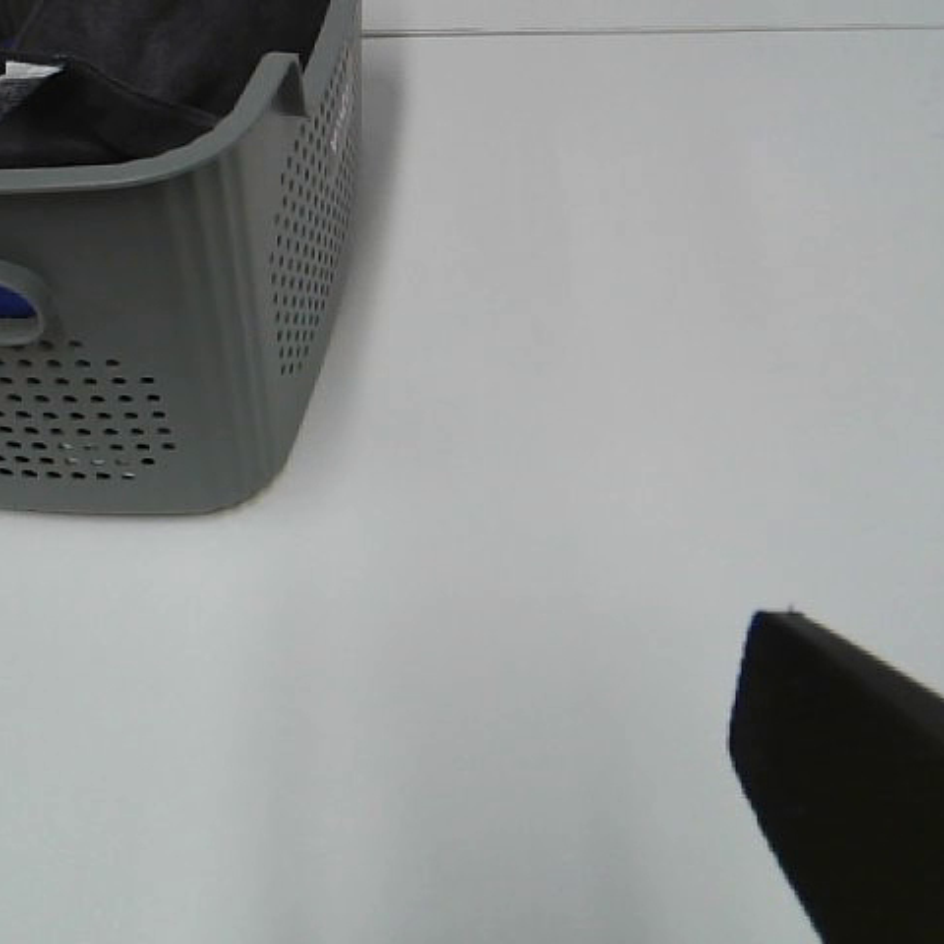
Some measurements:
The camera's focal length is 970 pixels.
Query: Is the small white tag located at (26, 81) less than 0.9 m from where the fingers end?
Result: Yes
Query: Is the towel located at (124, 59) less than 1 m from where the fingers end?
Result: Yes
